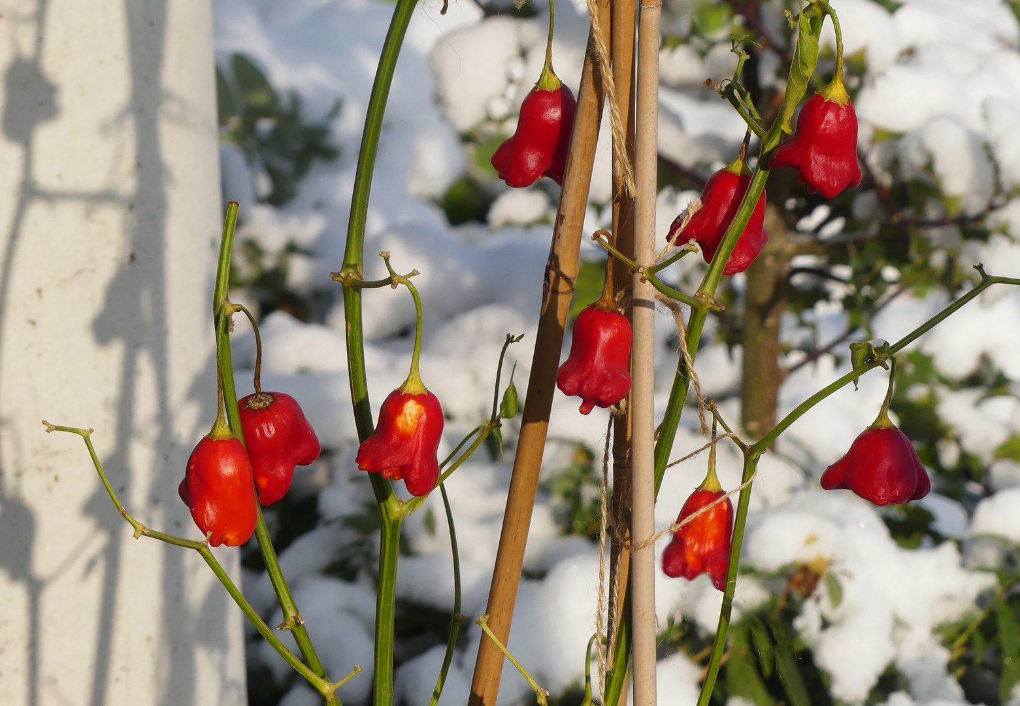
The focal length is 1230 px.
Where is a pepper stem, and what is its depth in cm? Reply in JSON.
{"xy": [415, 356], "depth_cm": 51.9}
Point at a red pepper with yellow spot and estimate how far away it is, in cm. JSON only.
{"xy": [407, 422], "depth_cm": 53.2}
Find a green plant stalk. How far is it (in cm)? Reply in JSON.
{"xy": [236, 429], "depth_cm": 53.4}
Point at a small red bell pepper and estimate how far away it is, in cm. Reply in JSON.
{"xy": [723, 216], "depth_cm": 55.2}
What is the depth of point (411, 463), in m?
0.53
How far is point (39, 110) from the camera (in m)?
0.74
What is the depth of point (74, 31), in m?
0.75
